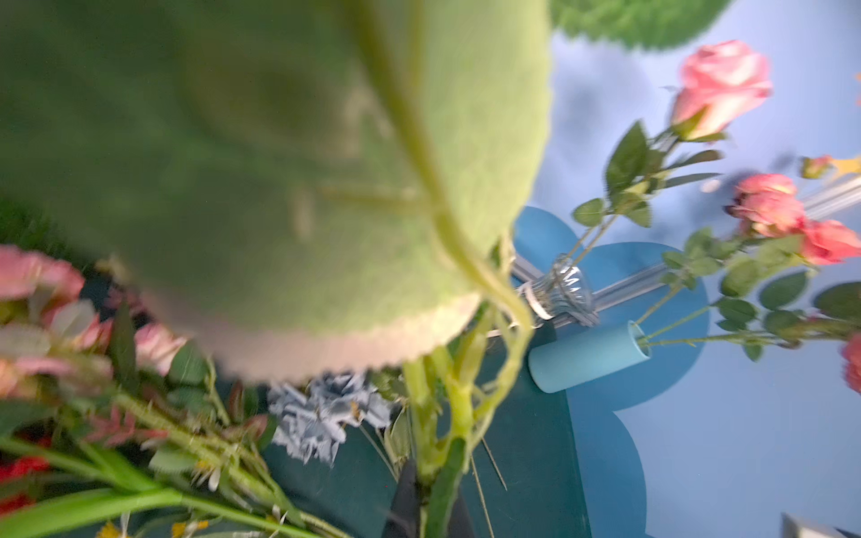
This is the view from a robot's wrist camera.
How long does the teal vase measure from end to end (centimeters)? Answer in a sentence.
The estimated length of the teal vase is 20.8 cm.
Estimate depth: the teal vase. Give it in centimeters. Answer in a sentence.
The camera sees the teal vase at a depth of 54.3 cm.
